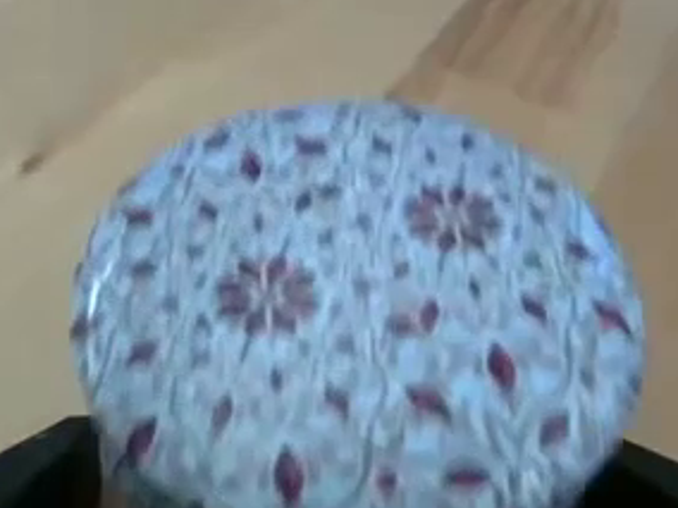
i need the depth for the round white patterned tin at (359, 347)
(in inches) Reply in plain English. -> From where the picture was taken, the round white patterned tin at (359, 347) is about 3.1 in away.
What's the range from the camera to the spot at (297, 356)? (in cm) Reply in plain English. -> The spot at (297, 356) has a depth from the camera of 7.8 cm.
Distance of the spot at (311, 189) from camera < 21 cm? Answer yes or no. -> Yes
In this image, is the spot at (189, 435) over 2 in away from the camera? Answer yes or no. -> Yes
